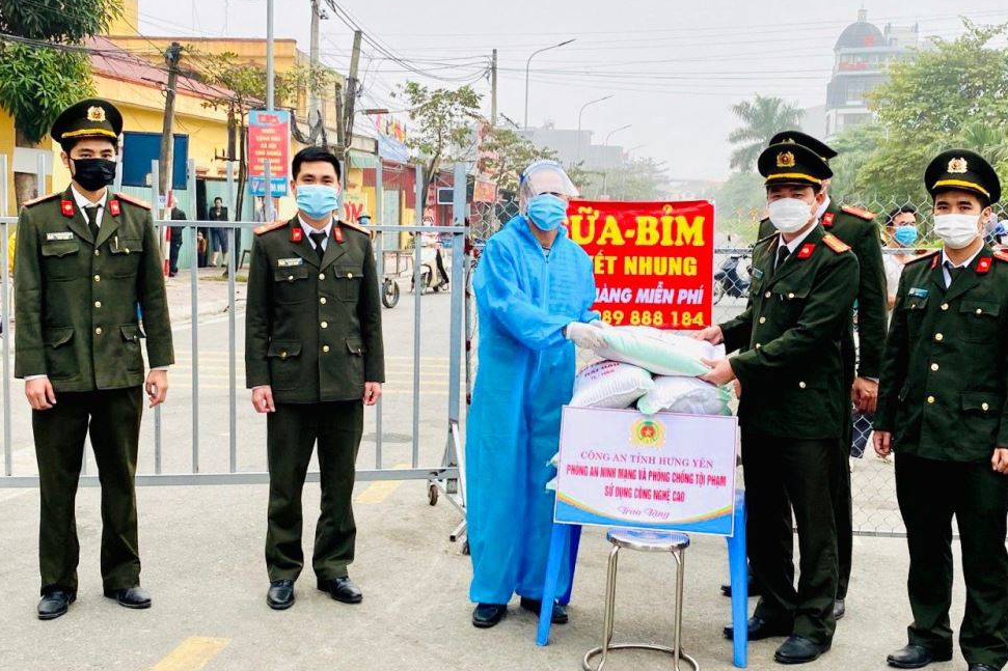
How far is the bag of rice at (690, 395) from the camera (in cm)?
435.5
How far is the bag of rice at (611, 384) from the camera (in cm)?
434.8
